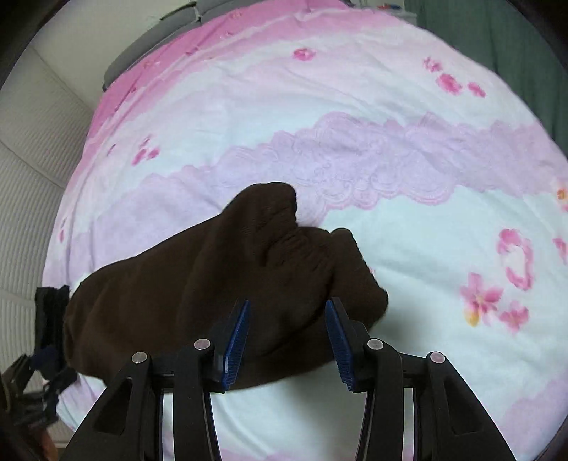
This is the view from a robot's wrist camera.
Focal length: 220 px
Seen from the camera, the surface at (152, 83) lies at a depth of 58 cm.
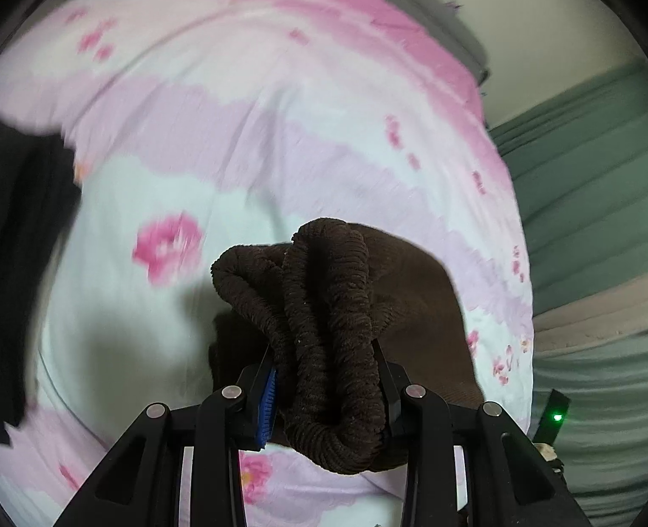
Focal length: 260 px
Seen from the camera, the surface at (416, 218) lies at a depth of 38 cm.
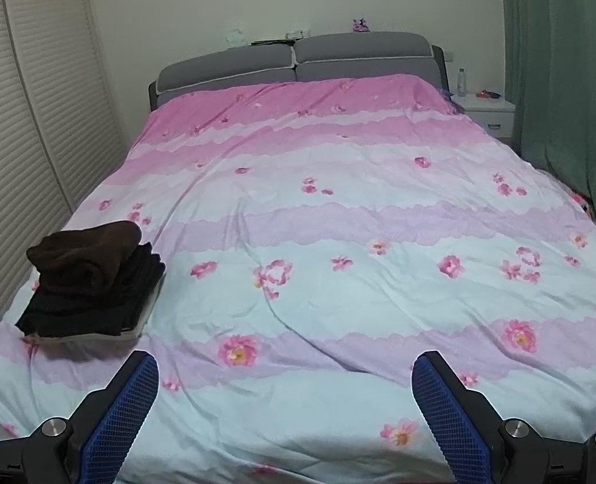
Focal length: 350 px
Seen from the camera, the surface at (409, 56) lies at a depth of 183 cm.
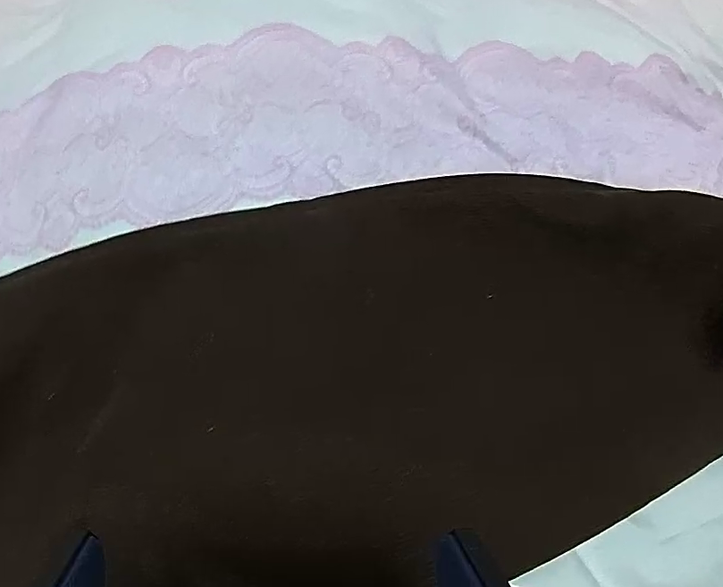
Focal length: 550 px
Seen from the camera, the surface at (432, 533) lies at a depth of 20 cm.
